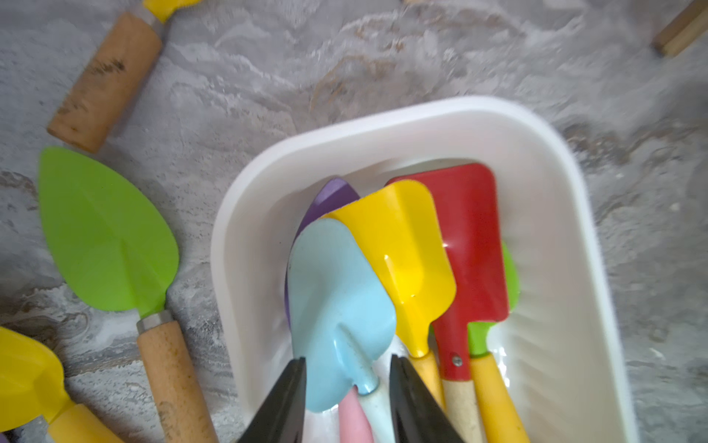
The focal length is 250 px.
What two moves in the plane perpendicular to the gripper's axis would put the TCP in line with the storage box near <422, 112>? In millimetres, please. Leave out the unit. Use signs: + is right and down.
[+30, -81]

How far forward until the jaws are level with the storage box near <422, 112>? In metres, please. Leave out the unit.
0.048

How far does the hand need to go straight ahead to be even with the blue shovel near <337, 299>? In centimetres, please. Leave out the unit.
3.5

